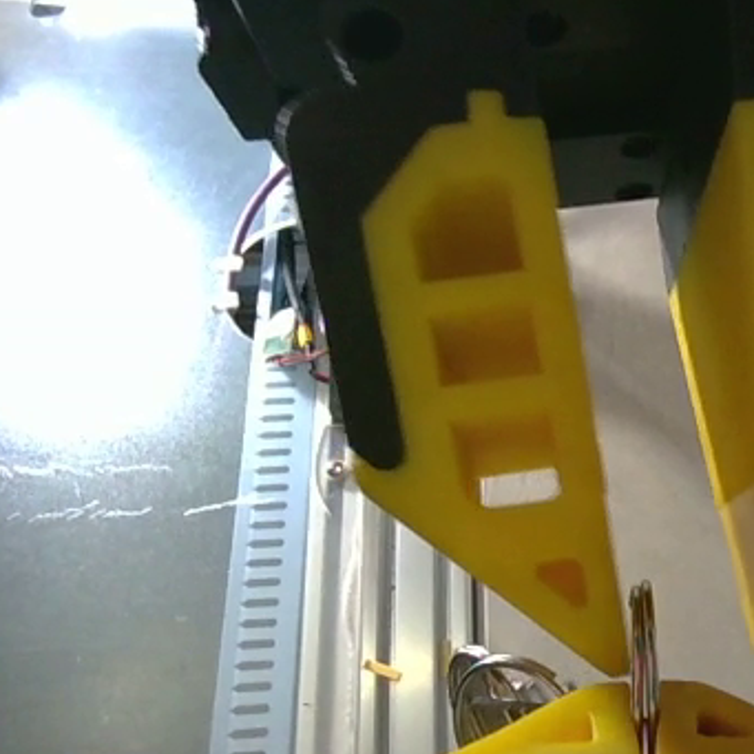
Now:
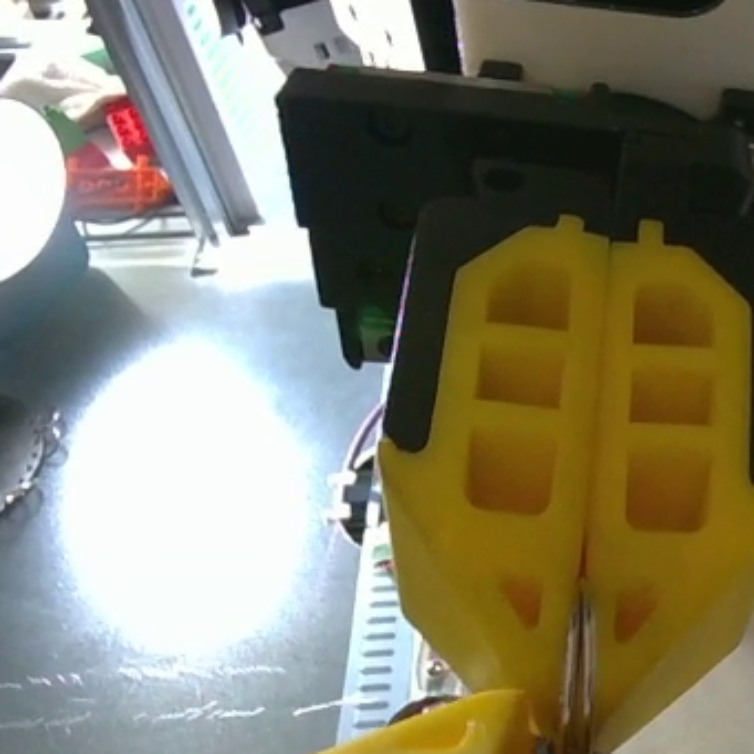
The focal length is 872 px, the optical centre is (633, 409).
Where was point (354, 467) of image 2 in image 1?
[241, 251]
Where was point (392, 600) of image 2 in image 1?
[288, 398]
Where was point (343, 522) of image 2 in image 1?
[231, 313]
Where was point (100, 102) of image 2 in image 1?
out of view
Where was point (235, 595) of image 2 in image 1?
[113, 389]
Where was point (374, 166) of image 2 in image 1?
moved
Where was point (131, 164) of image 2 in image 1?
out of view
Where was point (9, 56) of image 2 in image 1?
out of view
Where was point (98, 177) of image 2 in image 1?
out of view
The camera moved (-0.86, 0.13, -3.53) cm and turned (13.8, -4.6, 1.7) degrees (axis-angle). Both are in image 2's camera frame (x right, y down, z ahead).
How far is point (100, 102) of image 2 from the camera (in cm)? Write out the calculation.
Same point in image 1: out of view, so can't triangulate
Depth by eye ≈ 84.2 cm
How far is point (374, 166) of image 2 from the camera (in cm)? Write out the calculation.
Same point in image 1: it moved, so can't triangulate
Depth by eye ≈ 13.1 cm
